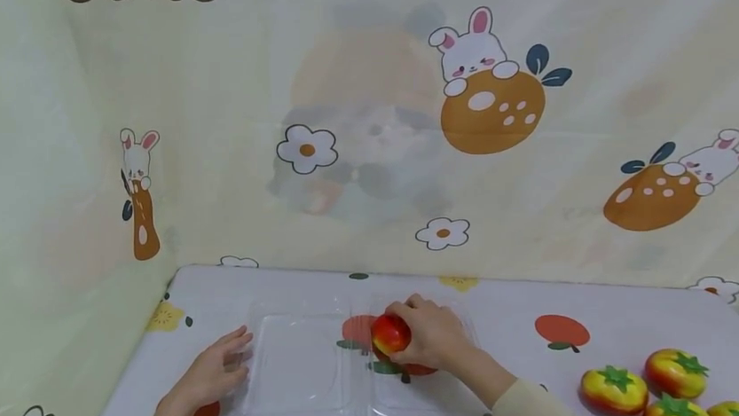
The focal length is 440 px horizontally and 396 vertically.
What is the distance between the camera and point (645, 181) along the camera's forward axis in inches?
28.84

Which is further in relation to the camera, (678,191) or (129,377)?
(678,191)

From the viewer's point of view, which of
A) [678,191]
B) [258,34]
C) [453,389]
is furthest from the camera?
[678,191]

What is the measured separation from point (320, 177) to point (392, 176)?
110 millimetres

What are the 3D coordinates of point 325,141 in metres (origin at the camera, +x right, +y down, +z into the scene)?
(-0.064, -0.106, 0.625)

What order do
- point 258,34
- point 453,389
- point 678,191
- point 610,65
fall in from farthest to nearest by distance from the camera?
point 678,191, point 453,389, point 610,65, point 258,34

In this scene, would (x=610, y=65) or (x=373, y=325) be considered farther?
(x=373, y=325)

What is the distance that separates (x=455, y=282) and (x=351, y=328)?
252mm

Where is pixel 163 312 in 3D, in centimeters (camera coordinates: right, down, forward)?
(-34.1, 19.4, 69.1)

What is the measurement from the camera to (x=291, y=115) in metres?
0.596

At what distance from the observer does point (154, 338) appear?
2.143 feet

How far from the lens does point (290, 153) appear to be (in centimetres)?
63.4

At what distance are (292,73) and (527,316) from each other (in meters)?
0.591

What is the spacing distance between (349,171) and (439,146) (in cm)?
13.7

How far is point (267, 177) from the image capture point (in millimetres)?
665

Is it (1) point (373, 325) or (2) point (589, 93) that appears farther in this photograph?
(1) point (373, 325)

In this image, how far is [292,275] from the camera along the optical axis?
0.807m

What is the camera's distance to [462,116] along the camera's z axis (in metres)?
0.603

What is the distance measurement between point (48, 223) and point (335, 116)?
0.374 metres

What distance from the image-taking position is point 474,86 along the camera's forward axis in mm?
578

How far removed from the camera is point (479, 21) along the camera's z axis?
0.532m

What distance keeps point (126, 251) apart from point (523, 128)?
0.563 m

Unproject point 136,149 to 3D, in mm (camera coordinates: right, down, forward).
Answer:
(-328, -91, 585)
